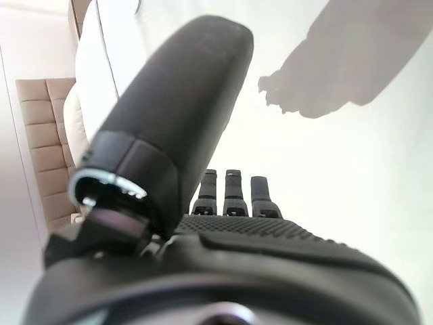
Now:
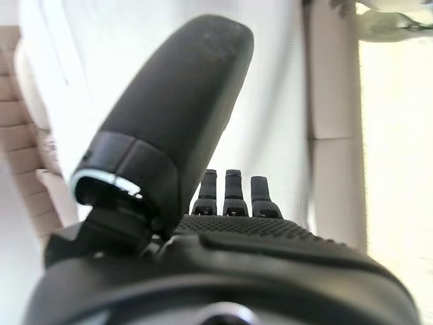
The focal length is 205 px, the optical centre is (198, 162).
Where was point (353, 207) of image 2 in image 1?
out of view
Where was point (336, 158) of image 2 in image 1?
out of view
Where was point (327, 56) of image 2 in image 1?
out of view
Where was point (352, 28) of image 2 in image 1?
out of view
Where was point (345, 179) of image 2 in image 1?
out of view
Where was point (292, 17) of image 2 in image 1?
out of view
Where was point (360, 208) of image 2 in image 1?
out of view
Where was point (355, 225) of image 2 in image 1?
out of view
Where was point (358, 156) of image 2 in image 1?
out of view
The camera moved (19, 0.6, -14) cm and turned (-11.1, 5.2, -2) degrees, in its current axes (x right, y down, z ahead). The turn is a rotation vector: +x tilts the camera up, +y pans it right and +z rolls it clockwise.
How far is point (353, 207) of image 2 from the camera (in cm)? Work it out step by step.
Same point in image 1: out of view, so can't triangulate
Estimated depth: about 43.9 cm
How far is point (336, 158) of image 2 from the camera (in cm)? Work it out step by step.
Same point in image 1: out of view, so can't triangulate
Estimated depth: about 42.2 cm
